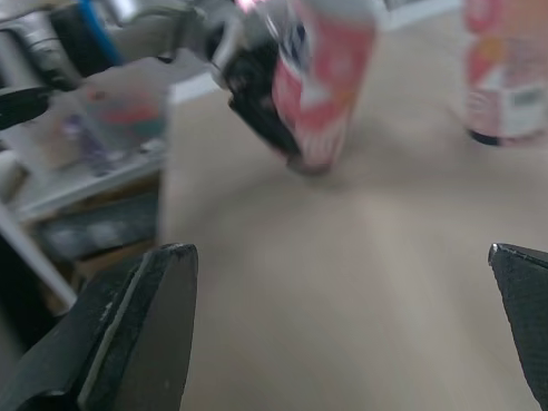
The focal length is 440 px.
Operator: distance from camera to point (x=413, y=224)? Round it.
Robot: 31 cm
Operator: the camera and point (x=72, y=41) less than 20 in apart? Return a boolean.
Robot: True
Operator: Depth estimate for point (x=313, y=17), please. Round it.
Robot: 28 cm
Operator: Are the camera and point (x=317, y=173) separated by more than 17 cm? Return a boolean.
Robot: True
